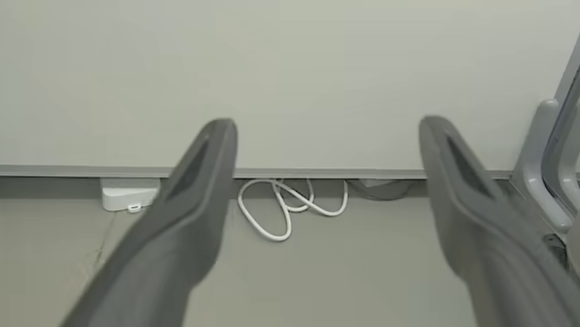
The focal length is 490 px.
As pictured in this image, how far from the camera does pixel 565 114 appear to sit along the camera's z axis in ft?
2.77

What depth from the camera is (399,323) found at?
2.328 feet

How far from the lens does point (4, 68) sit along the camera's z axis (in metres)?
0.70

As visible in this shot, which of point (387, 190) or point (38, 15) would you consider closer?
point (38, 15)

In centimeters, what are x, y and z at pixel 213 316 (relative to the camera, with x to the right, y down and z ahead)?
(-9.9, 20.3, 69.9)

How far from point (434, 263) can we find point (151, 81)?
528mm

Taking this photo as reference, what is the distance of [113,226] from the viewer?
2.682 feet

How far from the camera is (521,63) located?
2.520 feet

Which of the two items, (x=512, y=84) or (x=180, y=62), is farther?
(x=512, y=84)

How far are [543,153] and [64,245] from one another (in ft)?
2.74

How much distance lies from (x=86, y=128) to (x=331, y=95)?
376 millimetres

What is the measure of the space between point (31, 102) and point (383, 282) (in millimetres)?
585

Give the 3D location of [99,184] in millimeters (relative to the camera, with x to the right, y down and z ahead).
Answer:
(-330, 34, 898)

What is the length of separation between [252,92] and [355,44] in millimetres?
175

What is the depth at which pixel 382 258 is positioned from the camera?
80.7 cm

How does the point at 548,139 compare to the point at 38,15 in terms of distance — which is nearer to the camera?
the point at 38,15

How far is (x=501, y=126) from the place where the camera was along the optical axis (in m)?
0.84

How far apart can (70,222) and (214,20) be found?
397 millimetres

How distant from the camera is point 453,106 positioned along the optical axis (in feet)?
2.63

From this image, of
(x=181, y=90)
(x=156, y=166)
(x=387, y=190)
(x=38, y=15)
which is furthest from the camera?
(x=387, y=190)

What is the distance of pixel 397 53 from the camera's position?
2.417ft

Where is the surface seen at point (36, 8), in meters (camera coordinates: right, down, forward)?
(-0.334, -0.206, 0.653)

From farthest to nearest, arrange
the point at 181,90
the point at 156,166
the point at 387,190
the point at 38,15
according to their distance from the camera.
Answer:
the point at 387,190
the point at 156,166
the point at 181,90
the point at 38,15
